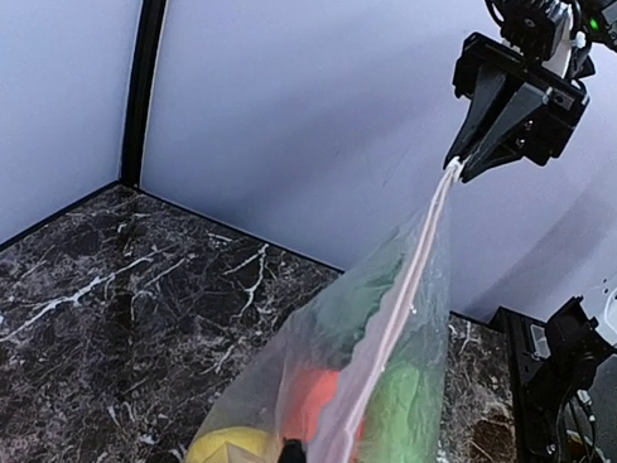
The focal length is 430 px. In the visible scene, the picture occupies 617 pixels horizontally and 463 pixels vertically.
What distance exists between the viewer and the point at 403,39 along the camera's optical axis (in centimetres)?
57.7

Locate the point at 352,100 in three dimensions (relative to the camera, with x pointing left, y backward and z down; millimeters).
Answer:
(-68, -635, -199)

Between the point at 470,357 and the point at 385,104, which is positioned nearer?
the point at 470,357

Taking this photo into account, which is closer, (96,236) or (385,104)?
(96,236)

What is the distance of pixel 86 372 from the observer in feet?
1.251

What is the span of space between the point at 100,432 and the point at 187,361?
0.128 m

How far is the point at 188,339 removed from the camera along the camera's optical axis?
1.527ft

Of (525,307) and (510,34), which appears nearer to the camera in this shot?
(510,34)

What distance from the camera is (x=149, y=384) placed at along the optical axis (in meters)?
0.397

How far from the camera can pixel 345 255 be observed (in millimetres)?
748

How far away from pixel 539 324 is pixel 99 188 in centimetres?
81.8

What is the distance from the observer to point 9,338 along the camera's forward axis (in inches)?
14.88

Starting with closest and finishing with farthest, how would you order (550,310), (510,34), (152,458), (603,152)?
(152,458) → (510,34) → (603,152) → (550,310)

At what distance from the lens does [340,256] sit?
0.753m

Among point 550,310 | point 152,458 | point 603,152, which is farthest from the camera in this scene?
point 550,310

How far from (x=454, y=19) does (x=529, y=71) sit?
343 mm

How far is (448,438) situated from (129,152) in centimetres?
70.0

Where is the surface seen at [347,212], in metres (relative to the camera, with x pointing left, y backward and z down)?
(-0.065, -0.715, -0.031)

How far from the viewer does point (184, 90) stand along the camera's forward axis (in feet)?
2.294

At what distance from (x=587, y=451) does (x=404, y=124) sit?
0.535m

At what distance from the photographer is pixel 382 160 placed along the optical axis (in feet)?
2.173

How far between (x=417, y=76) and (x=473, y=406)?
460 millimetres

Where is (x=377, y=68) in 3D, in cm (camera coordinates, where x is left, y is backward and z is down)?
(-10.3, -60.5, -24.0)
